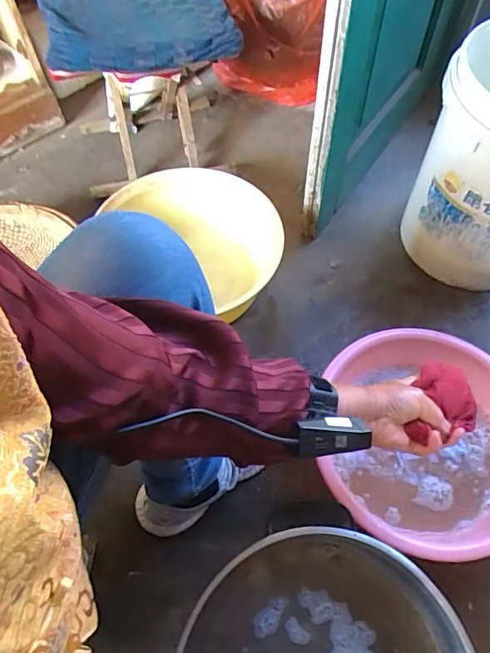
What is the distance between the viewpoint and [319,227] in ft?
3.109

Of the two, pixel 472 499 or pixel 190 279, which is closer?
pixel 190 279

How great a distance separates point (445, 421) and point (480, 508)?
0.250m

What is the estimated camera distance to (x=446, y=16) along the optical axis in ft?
3.628

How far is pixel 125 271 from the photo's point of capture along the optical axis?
390 millimetres

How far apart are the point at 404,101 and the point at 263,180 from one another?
14.78 inches

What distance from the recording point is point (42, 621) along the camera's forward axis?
255 millimetres

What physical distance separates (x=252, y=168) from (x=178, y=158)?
7.49 inches

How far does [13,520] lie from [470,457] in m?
0.668

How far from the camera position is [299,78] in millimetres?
1078

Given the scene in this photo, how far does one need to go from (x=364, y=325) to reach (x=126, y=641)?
1.958 feet

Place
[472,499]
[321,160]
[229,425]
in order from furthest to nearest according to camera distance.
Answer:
[321,160] > [472,499] > [229,425]

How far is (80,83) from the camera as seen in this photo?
3.522 ft

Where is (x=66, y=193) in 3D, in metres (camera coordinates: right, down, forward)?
(-0.375, -0.281, 0.991)

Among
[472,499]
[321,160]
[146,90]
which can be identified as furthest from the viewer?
[146,90]

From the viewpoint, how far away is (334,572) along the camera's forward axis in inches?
22.85

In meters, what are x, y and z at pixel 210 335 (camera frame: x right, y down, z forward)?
(-0.029, 0.008, 0.403)

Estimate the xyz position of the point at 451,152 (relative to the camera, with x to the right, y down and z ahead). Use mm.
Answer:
(328, -277, 725)

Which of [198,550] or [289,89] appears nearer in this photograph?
[198,550]

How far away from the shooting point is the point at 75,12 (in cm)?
81.8

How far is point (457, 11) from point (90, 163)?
963 millimetres

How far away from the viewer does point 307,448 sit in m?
0.404

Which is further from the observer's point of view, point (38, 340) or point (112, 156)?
point (112, 156)
